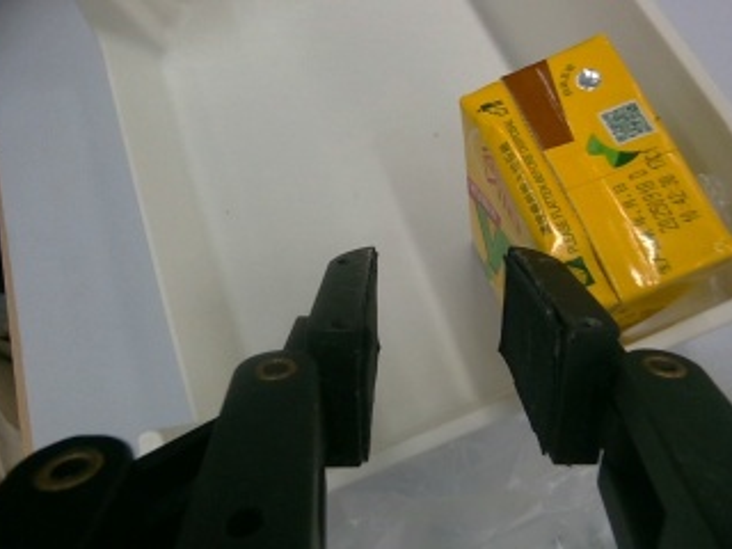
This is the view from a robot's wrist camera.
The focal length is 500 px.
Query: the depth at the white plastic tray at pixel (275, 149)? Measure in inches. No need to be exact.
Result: 10 in
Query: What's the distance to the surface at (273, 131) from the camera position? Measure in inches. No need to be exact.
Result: 10 in
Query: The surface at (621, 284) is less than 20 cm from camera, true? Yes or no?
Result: Yes
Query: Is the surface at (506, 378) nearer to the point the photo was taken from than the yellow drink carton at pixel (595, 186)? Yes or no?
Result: No
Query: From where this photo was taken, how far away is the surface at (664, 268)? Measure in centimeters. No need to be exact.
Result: 10 cm
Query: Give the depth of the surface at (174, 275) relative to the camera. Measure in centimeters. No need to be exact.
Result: 23 cm
